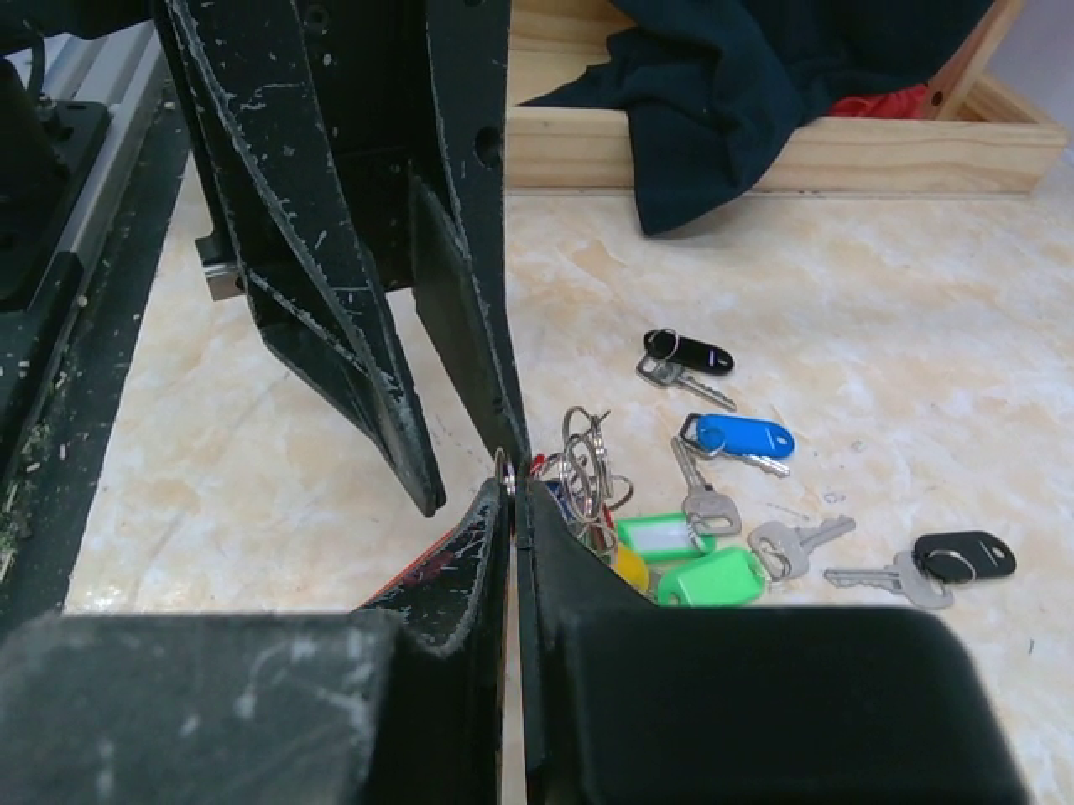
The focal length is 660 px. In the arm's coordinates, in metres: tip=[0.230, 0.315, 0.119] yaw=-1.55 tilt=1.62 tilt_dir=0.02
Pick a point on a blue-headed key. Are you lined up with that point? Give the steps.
Blue-headed key: pixel (742, 438)
Where the gripper would land if it went straight down: (480, 677)
Gap right in the image ≈ 0.116 m
Gap up in the image ≈ 0.112 m
Image right, in the arm's axes = (cos(yaw), sin(yaw)) = (cos(-1.55), sin(-1.55)) = (0.021, -1.000)
Image up, in the arm's axes = (-sin(yaw), cos(yaw)) = (1.000, 0.021)
Move = gap right * image right + gap up * image up = 0.116 * (0.021, -1.000) + 0.112 * (1.000, 0.021) = (0.114, -0.114) m
Target = tip + move = (0.230, 0.315) + (0.114, -0.114) = (0.344, 0.201) m
Distance to move = sqrt(0.114^2 + (-0.114)^2) = 0.161 m
Lined up (within 0.02 m)? 0.161 >= 0.02, so no
